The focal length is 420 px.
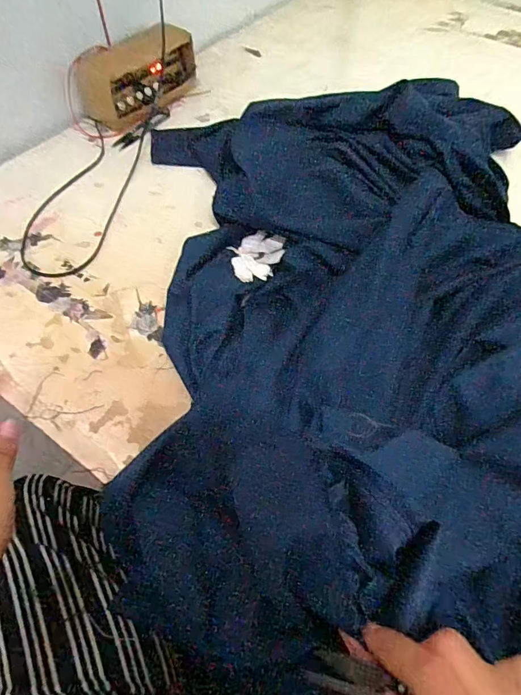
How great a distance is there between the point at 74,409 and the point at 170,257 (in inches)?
8.04

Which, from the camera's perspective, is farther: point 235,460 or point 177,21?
point 177,21

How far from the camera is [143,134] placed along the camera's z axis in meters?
0.615

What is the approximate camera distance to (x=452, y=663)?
0.604 ft

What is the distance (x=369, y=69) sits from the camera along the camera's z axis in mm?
736

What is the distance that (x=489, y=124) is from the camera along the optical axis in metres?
0.535

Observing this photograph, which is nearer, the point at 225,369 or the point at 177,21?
the point at 225,369

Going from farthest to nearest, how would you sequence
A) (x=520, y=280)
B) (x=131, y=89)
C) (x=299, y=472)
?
(x=131, y=89) → (x=520, y=280) → (x=299, y=472)

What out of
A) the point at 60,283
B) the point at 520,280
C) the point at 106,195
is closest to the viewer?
the point at 520,280

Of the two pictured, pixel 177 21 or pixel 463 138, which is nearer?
pixel 463 138

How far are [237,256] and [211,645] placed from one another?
0.368m

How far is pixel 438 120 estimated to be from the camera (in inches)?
20.61

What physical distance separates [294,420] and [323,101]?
0.451 m

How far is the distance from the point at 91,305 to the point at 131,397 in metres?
0.124

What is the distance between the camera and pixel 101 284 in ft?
1.570

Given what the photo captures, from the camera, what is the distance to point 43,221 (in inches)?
20.88

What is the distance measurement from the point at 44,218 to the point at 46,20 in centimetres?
27.1

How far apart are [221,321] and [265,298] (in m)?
0.054

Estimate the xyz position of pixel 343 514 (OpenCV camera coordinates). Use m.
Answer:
(0.070, 0.140, 0.354)

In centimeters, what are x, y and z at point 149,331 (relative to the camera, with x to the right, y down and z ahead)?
(-11.7, -1.7, 44.6)

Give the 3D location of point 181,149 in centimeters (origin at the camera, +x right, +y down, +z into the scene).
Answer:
(-10.9, -27.4, 58.5)

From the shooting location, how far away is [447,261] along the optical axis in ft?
1.450

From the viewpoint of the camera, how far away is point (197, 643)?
0.329 metres
